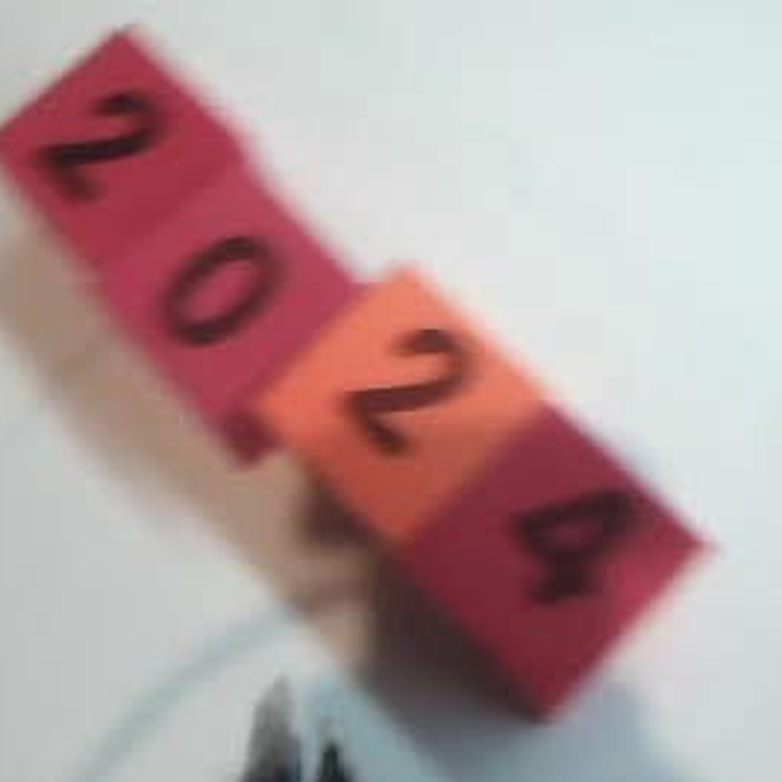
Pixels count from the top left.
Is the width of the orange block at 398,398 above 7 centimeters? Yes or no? No.
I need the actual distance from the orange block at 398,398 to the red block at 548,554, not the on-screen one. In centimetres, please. 4.9
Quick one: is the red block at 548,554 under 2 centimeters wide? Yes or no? No.
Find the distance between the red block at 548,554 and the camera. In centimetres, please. 29.6
